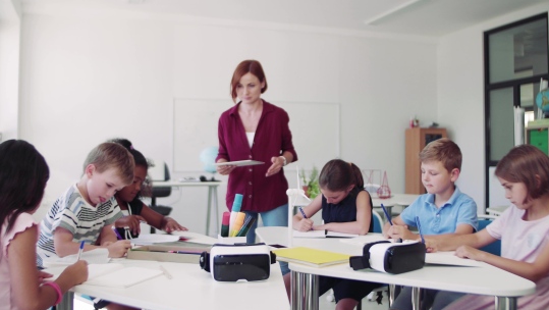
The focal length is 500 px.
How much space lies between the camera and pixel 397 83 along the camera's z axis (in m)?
7.53

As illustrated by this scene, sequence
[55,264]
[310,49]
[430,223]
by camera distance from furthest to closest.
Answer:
[310,49] → [430,223] → [55,264]

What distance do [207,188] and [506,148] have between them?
4.03 m

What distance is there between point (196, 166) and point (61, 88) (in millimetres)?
1863

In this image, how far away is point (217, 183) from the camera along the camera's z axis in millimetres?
5496

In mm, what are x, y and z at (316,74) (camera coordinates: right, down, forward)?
(587, -1125, 7062)

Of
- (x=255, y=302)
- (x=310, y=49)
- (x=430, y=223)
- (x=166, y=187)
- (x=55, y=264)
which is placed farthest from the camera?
(x=310, y=49)

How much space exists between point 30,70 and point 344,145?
4176mm

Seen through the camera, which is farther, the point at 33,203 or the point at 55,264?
the point at 55,264

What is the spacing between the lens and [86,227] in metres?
1.80

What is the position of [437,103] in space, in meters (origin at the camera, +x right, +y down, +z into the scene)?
(2.52, -0.79, 7.76)

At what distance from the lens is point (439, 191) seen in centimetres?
204

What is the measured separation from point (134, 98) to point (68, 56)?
2.96ft

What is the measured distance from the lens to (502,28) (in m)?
6.70

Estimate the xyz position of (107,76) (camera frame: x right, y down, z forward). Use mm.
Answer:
(-2045, -954, 6136)

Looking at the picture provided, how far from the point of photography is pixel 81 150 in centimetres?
605

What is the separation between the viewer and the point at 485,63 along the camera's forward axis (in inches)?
275

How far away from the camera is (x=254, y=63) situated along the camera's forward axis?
2.52 metres

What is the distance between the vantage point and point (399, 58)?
7.54 meters

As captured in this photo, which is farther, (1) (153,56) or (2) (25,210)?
(1) (153,56)

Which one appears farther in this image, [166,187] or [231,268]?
[166,187]

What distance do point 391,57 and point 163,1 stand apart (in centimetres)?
345

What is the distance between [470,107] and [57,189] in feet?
18.4
